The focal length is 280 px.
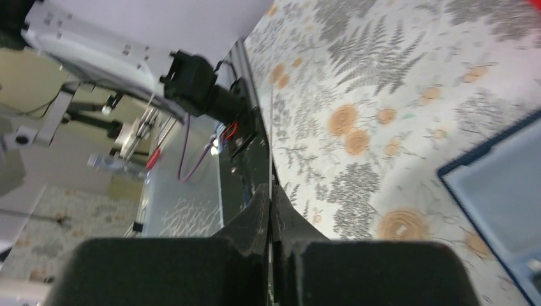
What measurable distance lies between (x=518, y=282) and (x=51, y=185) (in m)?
2.559

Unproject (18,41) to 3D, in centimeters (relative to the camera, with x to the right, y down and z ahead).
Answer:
(-37.2, -16.7, 40.0)

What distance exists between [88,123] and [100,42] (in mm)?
1092

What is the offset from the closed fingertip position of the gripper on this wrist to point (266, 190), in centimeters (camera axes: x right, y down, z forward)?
(-0.2, -0.2, -1.8)

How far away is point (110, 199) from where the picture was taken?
85.76 inches

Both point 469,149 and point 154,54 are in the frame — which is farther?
point 154,54

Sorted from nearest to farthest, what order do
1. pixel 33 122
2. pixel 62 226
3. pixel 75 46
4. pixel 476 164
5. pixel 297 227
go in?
pixel 297 227 → pixel 476 164 → pixel 75 46 → pixel 33 122 → pixel 62 226

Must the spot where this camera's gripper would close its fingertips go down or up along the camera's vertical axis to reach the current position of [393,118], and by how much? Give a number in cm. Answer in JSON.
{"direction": "up", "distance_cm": 5.5}

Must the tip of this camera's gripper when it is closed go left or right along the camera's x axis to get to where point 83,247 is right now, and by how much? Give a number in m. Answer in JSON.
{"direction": "left", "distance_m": 0.022}

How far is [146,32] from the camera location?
26.93 inches

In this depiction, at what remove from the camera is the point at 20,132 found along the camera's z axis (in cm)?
64.4

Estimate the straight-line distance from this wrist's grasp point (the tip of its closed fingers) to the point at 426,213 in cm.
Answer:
13.7

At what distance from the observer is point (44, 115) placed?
0.683 meters

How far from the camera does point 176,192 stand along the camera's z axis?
66.0cm

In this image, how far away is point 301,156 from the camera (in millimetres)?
353

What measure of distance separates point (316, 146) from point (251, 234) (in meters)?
0.267

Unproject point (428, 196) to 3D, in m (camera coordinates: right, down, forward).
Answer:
(0.122, 0.031, 0.215)

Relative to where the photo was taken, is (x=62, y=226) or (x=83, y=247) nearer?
(x=83, y=247)

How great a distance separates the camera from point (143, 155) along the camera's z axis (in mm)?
1436

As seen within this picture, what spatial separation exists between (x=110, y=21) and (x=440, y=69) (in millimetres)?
721

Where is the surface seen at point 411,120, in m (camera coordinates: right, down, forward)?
(0.127, -0.033, 0.252)

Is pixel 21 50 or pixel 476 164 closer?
pixel 476 164

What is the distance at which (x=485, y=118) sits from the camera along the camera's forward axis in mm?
204

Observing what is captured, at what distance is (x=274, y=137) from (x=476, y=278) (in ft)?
0.979

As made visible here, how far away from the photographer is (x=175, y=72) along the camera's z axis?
448 millimetres

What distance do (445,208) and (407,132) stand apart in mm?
77

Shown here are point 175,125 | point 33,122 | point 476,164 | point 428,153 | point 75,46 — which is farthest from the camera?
point 175,125
